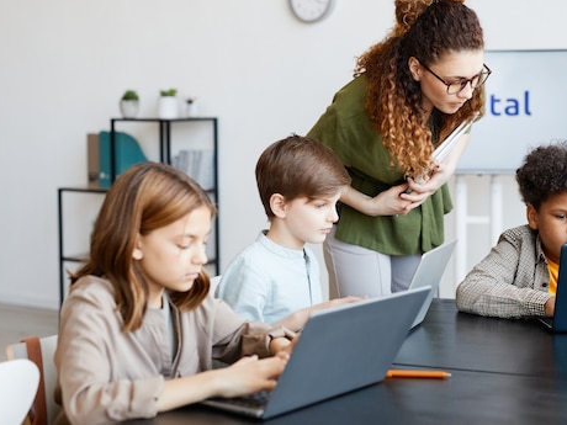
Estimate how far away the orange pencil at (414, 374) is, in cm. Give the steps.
Edge pixels: (386, 373), (451, 374)
Real span across the view ≈ 11.1 cm
Apparent span = √((451 − 386)² + (374 − 373)²) = 65 px
Focal length ≈ 990 px
Distance from the camera = focal length × real span ÷ apparent span = 990 × 11.1 ÷ 65 = 169.1 cm
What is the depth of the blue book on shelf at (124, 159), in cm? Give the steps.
Edge pixels: (106, 131), (106, 187)
Real span across the view ≈ 30.6 cm
Apparent span = 187 − 131 = 56 px
Distance from the camera = focal length × real span ÷ apparent span = 990 × 30.6 ÷ 56 = 541.0 cm
